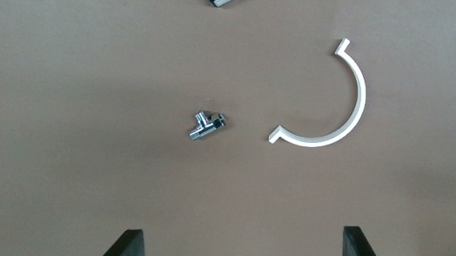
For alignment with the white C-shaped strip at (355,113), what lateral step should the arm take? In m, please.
For the white C-shaped strip at (355,113): 0.146 meters right.

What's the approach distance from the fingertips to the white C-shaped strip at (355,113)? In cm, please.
Still 35.5 centimeters.

